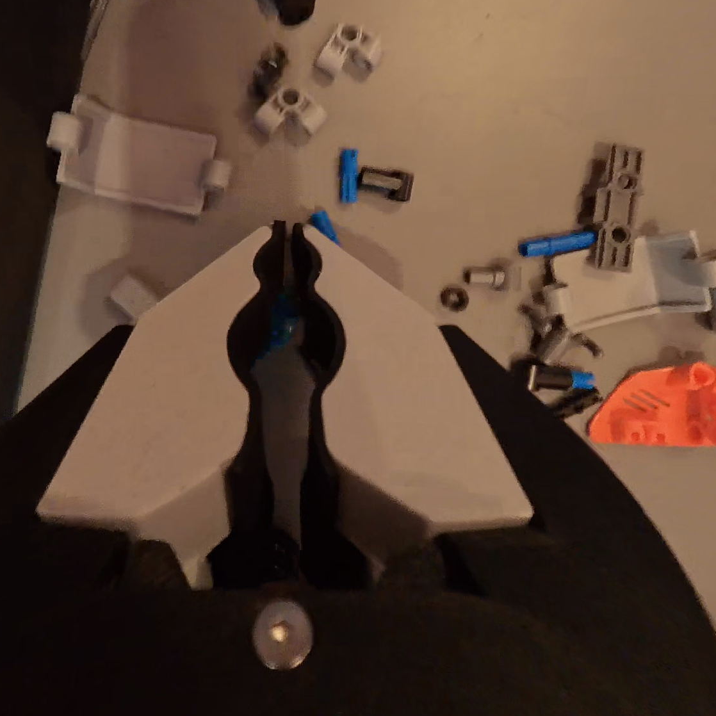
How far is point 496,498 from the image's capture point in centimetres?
7.3

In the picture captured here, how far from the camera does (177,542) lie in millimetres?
69

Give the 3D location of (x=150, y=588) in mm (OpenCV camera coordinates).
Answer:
(-23, 24, 58)

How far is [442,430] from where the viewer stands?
0.08 metres

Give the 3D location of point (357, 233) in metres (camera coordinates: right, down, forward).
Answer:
(-0.002, -0.039, 0.154)

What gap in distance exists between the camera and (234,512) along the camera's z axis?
0.07 meters

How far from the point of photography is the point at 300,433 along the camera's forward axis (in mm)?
160

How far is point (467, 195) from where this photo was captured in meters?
0.16

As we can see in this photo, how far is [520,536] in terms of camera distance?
7.0 cm

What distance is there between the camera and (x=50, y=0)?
112 mm

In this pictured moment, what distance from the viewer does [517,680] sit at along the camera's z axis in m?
0.05

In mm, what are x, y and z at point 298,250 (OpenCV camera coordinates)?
(-16, -27, 121)
